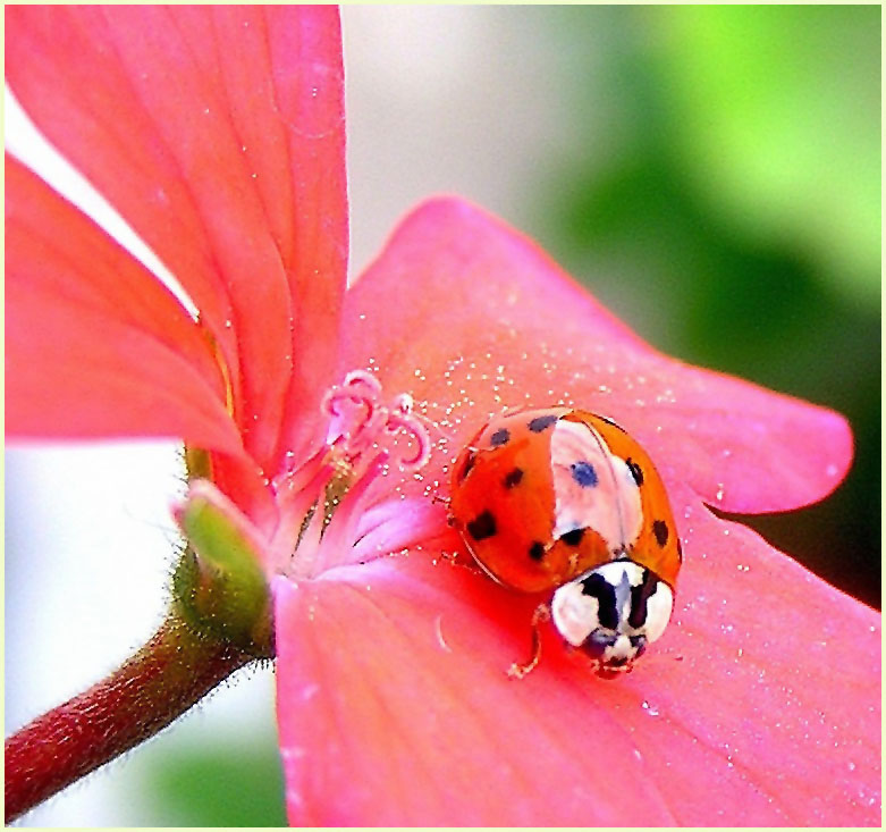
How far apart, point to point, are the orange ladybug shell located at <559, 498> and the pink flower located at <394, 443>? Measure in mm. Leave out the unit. 6
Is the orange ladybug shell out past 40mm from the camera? yes
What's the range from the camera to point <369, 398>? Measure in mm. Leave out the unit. 54
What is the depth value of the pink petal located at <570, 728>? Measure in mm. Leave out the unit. 47
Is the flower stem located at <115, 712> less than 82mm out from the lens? yes
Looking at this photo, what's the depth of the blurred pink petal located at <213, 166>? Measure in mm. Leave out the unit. 52
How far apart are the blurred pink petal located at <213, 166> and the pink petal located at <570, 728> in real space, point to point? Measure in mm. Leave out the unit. 16
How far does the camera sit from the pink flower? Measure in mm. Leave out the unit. 55
